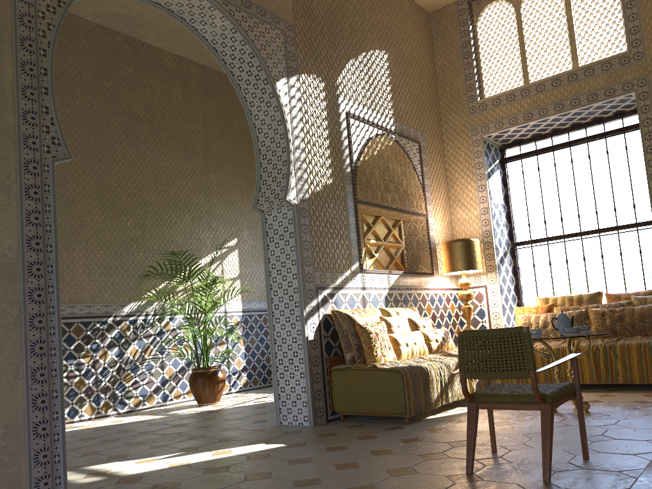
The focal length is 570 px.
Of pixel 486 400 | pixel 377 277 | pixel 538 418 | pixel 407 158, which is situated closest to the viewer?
pixel 486 400

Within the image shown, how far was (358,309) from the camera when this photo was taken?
8.93 metres

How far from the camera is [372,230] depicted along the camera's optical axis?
10026mm

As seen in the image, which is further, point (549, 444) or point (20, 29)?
point (20, 29)

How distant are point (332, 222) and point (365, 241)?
1272 mm

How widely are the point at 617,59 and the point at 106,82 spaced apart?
984 cm

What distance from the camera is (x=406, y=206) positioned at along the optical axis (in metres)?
10.6

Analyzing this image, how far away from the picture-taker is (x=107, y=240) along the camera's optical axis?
11.3 meters

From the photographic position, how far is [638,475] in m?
4.27

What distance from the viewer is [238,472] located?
5.41m

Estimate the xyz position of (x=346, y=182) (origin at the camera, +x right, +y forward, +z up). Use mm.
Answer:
(330, 9199, 985)

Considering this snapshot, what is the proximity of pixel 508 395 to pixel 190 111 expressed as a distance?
1095cm

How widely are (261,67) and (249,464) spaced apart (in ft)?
17.4

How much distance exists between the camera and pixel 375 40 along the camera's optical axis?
10637mm

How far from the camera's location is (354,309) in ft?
28.3

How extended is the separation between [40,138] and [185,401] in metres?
8.04

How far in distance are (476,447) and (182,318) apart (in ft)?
27.1

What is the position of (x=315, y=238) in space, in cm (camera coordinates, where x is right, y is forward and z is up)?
(-15, 836, 8)

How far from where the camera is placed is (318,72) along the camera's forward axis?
9086mm

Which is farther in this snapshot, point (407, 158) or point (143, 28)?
point (143, 28)

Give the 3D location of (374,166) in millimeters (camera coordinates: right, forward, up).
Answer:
(833, 9929, 1350)

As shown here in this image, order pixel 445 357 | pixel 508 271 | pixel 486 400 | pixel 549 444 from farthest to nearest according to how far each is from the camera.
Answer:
pixel 508 271 > pixel 445 357 > pixel 486 400 > pixel 549 444
